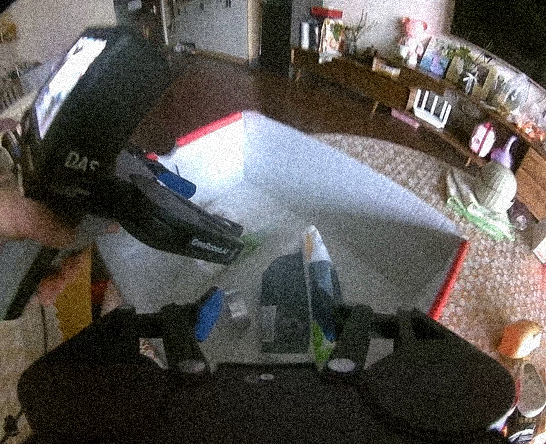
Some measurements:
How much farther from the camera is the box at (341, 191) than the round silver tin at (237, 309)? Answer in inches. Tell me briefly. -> About 1.3 in.
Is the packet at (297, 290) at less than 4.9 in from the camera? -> no
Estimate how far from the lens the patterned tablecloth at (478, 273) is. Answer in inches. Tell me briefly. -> 10.3 in.
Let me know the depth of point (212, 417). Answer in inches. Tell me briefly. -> Around 1.6 in.
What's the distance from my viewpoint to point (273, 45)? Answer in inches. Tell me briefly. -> 78.0 in, roughly.
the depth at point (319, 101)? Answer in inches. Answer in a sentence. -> Its depth is about 69.6 in.
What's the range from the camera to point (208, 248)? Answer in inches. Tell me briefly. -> 5.5 in or so.
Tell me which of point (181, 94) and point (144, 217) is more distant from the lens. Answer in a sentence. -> Point (181, 94) is further away.
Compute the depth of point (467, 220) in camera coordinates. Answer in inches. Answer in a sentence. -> The depth is 12.8 in.
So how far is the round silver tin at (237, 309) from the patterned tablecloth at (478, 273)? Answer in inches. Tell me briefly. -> Best guess: 12.7 in.
